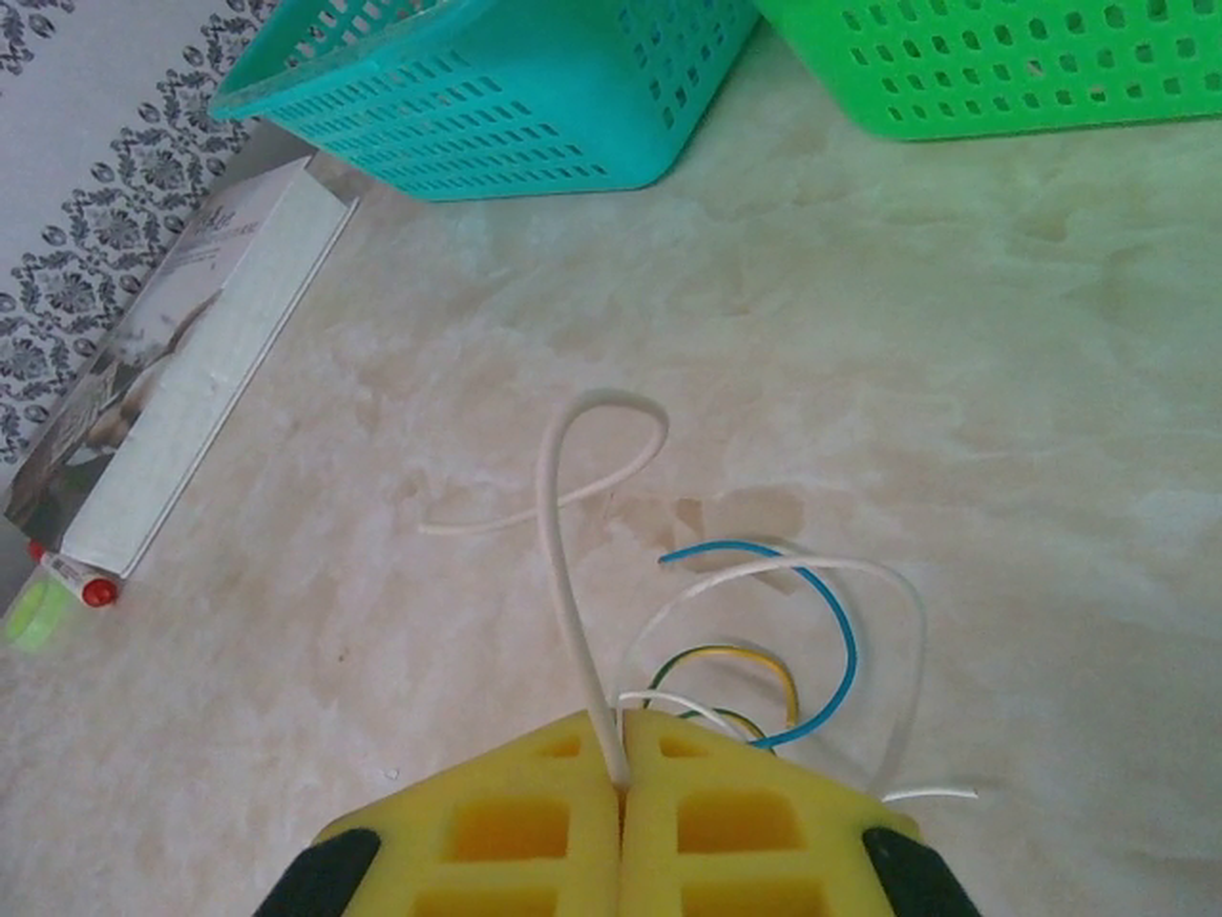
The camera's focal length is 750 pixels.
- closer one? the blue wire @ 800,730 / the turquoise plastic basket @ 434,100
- the blue wire
